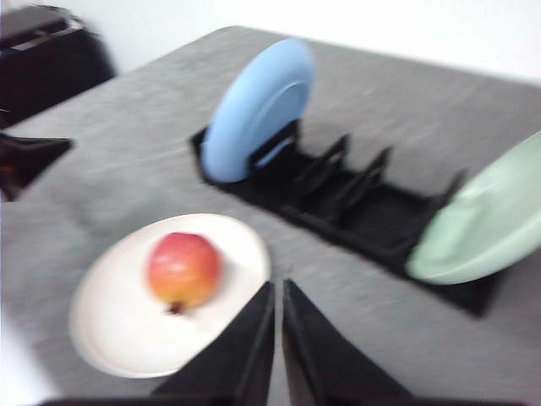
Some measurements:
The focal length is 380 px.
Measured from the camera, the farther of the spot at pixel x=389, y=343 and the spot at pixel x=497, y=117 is the spot at pixel x=497, y=117.
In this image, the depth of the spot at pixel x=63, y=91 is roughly 1.593 m.
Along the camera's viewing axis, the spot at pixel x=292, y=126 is 0.532 m out.
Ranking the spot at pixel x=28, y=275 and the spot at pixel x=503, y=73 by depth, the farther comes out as the spot at pixel x=503, y=73.
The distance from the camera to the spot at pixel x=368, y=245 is 0.426 m.
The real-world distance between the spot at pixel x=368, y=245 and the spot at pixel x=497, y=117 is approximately 0.357 m.
